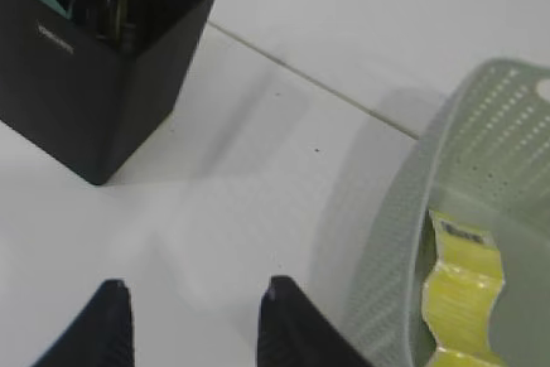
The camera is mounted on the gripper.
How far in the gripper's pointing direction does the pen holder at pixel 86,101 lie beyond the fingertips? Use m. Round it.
Around 0.16 m to go.
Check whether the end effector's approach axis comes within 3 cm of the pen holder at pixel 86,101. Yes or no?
no
